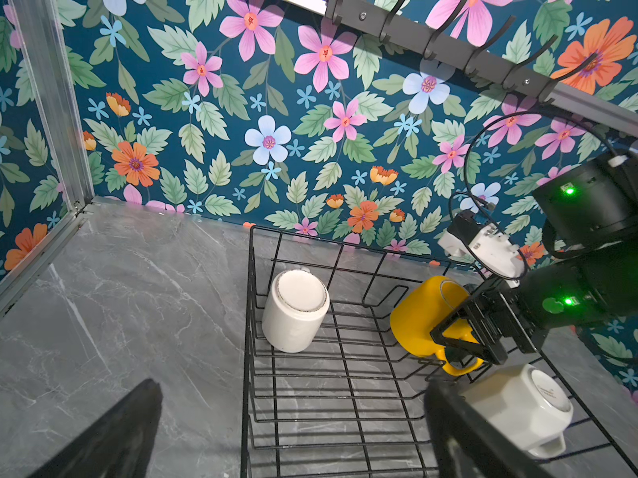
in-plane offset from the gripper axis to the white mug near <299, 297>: 0.4 centimetres right, 13.4 centimetres down.
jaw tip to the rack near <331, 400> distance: 32.2 centimetres.
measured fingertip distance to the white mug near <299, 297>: 25.7 centimetres.
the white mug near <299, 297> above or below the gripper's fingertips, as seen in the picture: Above.
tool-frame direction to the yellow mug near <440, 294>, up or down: Down.
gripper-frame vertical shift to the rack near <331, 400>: 26.6 centimetres down.
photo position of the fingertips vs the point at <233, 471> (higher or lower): Higher.
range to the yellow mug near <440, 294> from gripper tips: 32.4 centimetres.
